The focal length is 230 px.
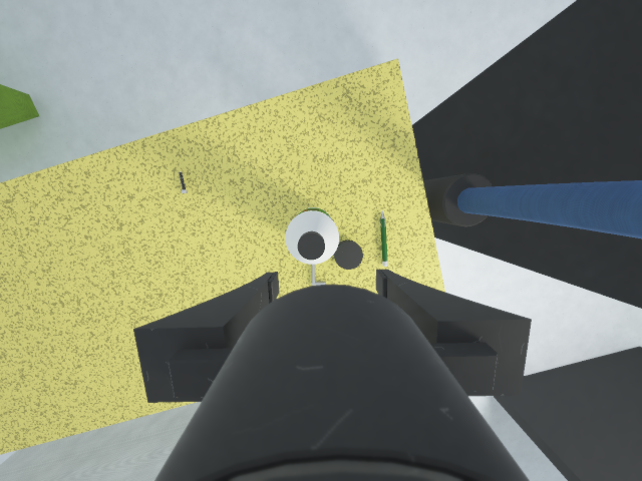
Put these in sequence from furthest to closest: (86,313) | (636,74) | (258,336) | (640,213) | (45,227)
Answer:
(86,313) > (45,227) > (636,74) > (640,213) > (258,336)

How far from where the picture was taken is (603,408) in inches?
41.76

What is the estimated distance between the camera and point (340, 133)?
1.277 ft

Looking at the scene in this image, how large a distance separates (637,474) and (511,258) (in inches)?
39.74

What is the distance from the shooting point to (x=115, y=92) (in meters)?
1.02

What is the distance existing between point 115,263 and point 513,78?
0.90 metres

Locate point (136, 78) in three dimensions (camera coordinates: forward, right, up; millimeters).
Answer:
(1007, -796, 700)

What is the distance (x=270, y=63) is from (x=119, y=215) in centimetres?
94.6

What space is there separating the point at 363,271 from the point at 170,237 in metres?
0.35

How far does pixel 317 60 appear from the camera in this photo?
1.01 meters

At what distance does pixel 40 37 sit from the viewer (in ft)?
3.19

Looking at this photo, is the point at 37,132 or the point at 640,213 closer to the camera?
the point at 640,213

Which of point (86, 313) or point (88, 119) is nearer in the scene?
point (86, 313)

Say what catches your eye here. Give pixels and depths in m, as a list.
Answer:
- bottle (312, 239): 0.250 m
- bolt (183, 183): 0.393 m
- pen (383, 239): 0.414 m
- cap (348, 255): 0.407 m
- hex key (314, 277): 0.427 m

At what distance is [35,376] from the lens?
46.2 centimetres

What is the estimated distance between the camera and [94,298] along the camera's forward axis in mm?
435

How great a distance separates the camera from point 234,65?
1.00 metres

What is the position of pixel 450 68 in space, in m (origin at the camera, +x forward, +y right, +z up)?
(1.020, 0.569, 0.753)
